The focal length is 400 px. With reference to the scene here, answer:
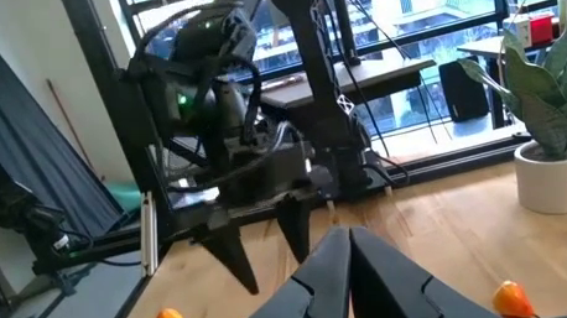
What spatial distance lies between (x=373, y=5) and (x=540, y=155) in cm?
329.6

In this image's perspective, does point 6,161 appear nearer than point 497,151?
No

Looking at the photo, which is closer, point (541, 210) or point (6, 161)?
point (541, 210)

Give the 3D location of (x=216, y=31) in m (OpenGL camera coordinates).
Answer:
(-0.064, 0.123, -0.394)

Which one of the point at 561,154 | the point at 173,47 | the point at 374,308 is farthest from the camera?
the point at 561,154

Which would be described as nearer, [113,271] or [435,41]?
[113,271]

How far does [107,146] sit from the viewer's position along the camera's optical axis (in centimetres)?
348.8

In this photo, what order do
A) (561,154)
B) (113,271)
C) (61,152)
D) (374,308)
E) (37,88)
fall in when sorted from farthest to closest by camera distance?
(37,88)
(61,152)
(113,271)
(561,154)
(374,308)

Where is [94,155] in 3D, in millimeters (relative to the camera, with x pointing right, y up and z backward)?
(-1593, 30, -3511)

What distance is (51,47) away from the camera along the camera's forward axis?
3289 mm

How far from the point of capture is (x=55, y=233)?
798 millimetres

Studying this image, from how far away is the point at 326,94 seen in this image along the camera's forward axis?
661 millimetres

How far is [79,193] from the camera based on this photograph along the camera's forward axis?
9.884 feet

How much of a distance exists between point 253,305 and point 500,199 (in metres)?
0.39

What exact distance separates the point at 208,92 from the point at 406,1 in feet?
11.63

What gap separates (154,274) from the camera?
66.4 centimetres

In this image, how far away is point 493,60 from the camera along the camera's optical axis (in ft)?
7.54

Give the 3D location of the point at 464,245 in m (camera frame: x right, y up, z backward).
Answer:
(0.235, -0.112, -0.496)

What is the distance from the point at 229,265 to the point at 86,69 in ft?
11.27

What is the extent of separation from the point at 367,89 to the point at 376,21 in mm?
2723

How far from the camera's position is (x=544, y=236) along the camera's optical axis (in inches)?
18.26

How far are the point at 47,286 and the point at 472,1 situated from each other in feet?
12.97

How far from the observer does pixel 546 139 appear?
1.600 feet
